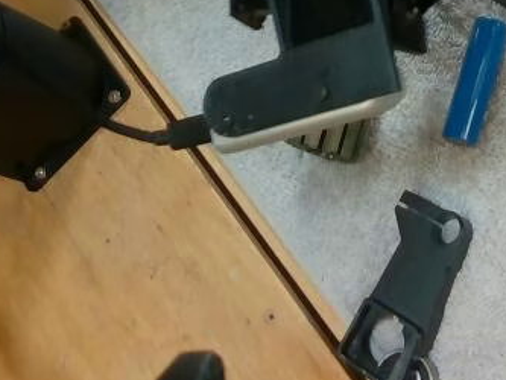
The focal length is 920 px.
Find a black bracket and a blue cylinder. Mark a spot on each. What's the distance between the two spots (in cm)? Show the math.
Black bracket: pixel (414, 288), depth: about 45.7 cm
Blue cylinder: pixel (491, 35), depth: about 46.9 cm
Offset in the image plane: about 13.3 cm
Depth offset = 46.9 - 45.7 = 1.2 cm
Distance = sqrt(offset in the image plane^2 + depth offset^2) = sqrt(13.3^2 + 1.2^2) = 13.4 cm
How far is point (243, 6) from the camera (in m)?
0.420
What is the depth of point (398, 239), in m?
0.481
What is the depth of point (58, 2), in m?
0.635
